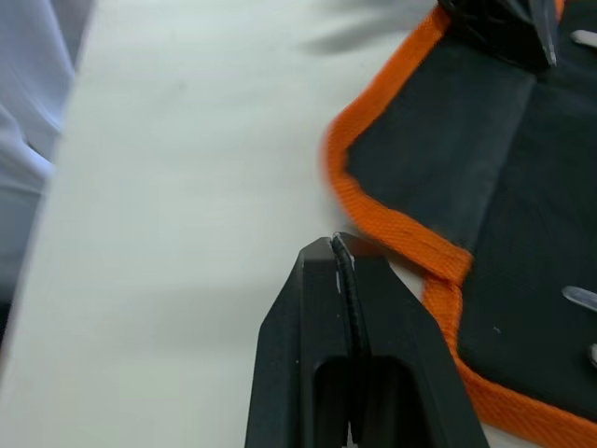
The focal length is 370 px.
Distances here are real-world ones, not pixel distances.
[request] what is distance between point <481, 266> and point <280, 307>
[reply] 59 mm
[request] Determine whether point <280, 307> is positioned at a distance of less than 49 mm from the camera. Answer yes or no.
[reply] no
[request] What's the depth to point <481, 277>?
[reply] 95 mm
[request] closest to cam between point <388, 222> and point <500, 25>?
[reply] point <388, 222>
